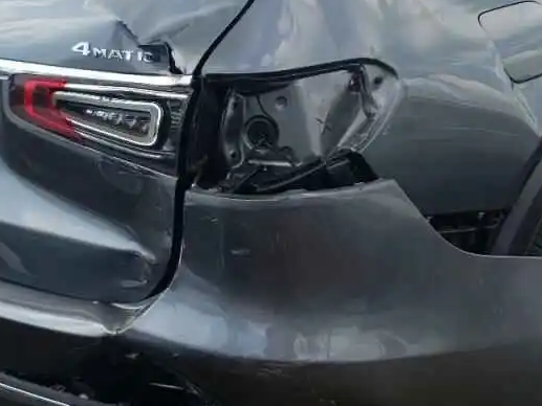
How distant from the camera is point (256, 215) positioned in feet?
5.92

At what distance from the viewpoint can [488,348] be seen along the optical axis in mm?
2065

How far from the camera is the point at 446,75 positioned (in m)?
2.03

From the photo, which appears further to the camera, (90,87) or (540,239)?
(540,239)

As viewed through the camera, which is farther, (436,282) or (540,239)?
(540,239)

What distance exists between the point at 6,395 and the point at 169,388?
33cm

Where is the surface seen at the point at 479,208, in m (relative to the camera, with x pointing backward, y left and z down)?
(-2.13, -0.41, 0.01)

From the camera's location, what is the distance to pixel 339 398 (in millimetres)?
1909

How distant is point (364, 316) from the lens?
190 centimetres

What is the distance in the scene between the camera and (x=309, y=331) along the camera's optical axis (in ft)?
6.11

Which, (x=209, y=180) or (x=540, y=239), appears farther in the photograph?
(x=540, y=239)

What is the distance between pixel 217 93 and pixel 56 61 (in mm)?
309

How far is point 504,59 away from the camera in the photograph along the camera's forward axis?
2201 millimetres

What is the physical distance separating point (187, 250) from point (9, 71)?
0.46 meters

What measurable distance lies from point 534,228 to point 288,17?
76cm

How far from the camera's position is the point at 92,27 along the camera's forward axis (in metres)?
1.89

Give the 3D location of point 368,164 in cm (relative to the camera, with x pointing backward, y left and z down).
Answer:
(-188, -17, -7)

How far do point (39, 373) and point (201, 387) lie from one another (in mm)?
334

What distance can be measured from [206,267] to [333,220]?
23 centimetres

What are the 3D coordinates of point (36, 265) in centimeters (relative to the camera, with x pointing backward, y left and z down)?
(-201, 44, 12)

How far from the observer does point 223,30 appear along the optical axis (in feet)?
5.98
